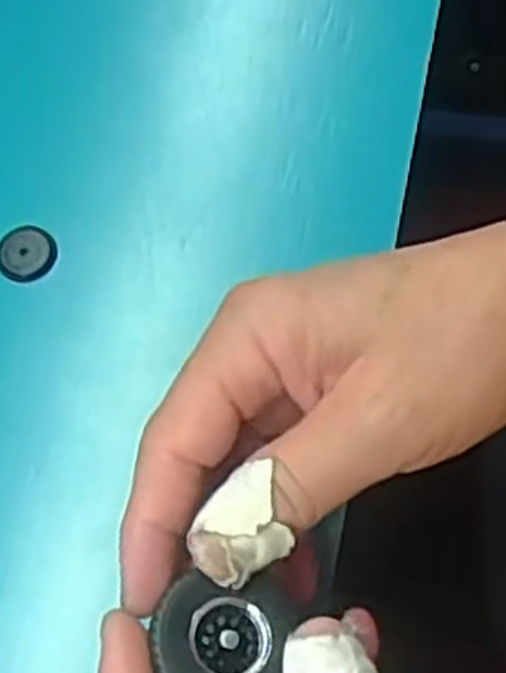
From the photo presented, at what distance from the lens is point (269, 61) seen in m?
0.384

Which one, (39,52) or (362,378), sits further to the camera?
(39,52)

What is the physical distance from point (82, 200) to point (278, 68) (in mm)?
92

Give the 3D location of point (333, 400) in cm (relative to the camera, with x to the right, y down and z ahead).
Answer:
(2.0, 1.6, 24.1)

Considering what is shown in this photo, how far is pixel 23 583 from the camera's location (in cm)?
31.2

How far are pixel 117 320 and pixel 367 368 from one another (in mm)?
131

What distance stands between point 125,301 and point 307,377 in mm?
117

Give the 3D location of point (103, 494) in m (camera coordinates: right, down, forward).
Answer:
(-0.049, 0.052, 0.318)

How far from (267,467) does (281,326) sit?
0.115ft

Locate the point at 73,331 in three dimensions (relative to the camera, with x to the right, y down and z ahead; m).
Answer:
(-0.063, -0.002, 0.343)

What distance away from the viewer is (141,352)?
13.24 inches

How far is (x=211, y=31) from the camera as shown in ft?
1.317

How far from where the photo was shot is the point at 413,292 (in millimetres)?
239

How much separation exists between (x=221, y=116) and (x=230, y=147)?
0.017 meters

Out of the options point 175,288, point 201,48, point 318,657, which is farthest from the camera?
point 201,48

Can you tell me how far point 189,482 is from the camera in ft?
0.813

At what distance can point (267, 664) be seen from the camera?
0.769 ft

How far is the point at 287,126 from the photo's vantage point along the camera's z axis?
365 mm

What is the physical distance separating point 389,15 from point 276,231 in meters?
0.101

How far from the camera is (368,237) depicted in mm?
337

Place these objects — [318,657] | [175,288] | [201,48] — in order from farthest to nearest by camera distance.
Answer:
[201,48]
[175,288]
[318,657]

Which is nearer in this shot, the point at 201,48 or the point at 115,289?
the point at 115,289
